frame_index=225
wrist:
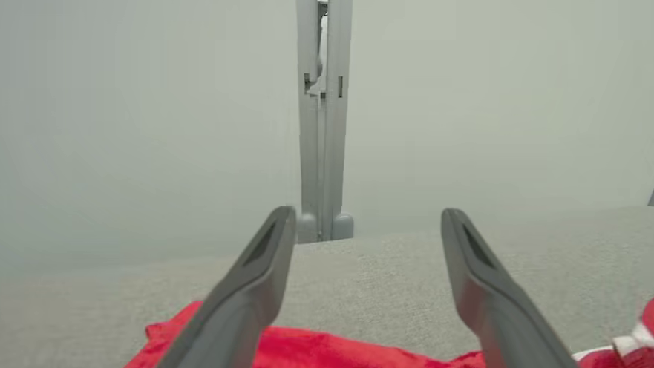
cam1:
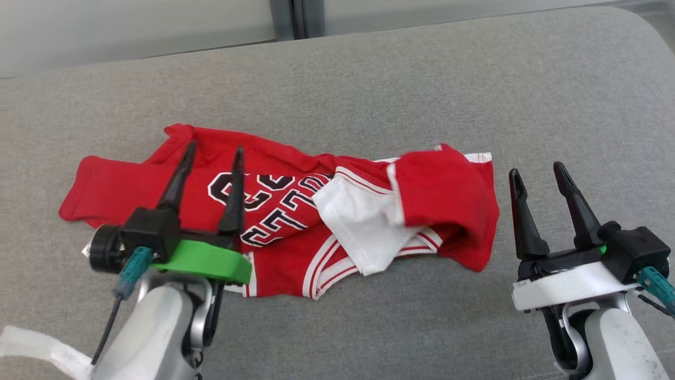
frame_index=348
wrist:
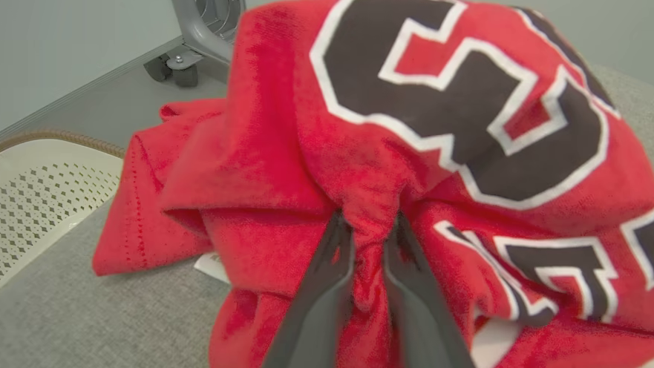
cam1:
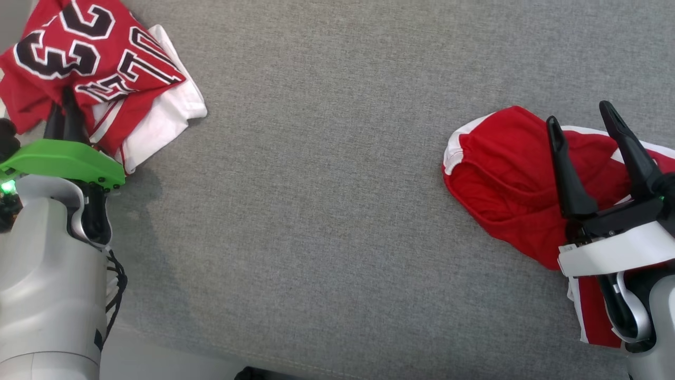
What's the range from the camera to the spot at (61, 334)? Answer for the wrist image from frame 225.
27.0 centimetres.

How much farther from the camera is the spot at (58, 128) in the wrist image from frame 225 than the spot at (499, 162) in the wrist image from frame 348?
46.7 centimetres.

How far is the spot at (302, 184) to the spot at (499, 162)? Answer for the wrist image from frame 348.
5.1 centimetres.

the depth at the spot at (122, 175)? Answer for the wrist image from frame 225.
59.9 centimetres.

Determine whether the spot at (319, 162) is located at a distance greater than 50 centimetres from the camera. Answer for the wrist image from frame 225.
Yes.

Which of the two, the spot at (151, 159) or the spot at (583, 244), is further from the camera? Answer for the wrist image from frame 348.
The spot at (151, 159).

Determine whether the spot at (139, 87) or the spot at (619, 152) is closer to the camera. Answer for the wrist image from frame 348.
The spot at (619, 152).

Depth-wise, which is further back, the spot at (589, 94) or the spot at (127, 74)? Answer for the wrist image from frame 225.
The spot at (589, 94).

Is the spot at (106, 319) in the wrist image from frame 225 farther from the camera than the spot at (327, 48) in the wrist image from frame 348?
Yes.

